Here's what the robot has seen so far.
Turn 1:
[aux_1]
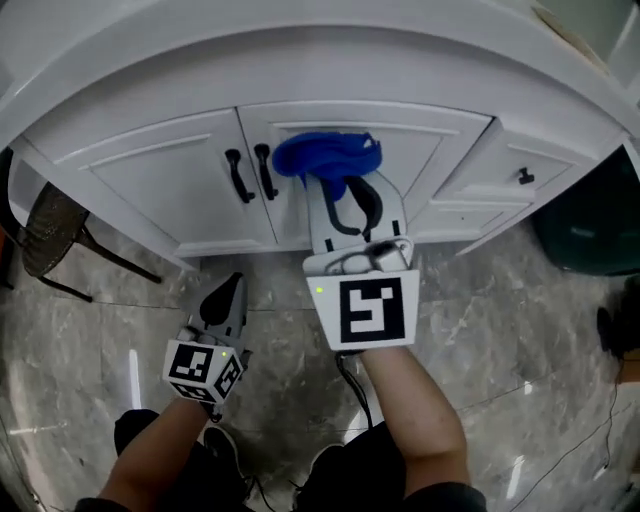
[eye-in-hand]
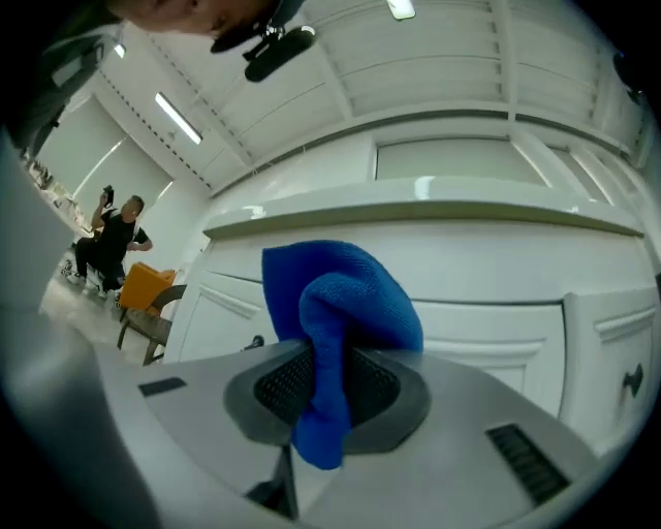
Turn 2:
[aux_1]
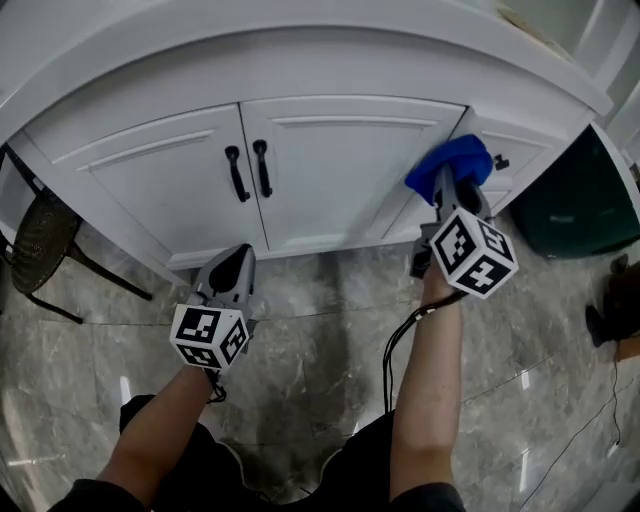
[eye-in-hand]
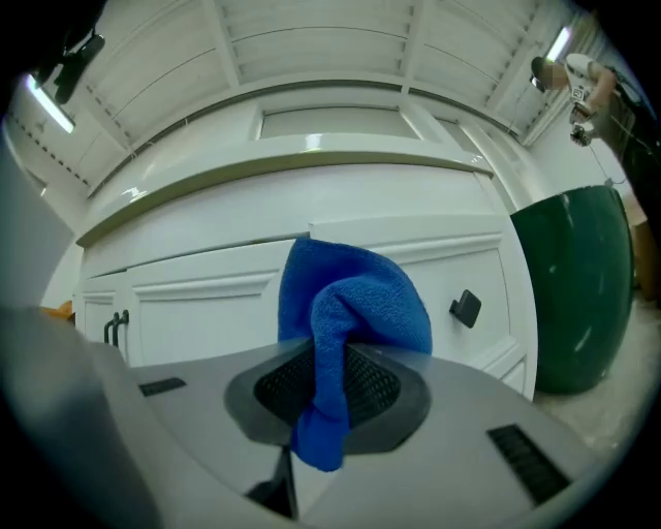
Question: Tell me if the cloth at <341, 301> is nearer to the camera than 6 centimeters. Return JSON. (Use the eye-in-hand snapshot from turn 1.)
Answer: {"answer": false}

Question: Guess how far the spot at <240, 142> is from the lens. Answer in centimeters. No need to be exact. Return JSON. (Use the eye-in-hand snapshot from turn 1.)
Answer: {"answer_cm": 226}

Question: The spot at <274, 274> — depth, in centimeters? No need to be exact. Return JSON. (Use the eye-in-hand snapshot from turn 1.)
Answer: {"answer_cm": 11}

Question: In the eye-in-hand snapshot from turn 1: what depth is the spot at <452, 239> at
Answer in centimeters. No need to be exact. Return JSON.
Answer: {"answer_cm": 13}

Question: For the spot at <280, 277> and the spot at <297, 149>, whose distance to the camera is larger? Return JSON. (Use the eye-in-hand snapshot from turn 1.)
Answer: {"answer": "spot at <297, 149>"}

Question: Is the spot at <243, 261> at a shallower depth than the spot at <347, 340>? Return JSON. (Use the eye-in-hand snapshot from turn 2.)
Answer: {"answer": false}

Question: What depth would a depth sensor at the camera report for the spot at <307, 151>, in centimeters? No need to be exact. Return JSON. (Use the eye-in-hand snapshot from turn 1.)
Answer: {"answer_cm": 200}

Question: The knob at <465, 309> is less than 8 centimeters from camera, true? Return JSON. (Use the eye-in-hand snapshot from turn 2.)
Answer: {"answer": false}

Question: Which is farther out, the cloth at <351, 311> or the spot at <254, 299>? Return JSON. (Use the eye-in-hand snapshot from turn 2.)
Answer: {"answer": "spot at <254, 299>"}

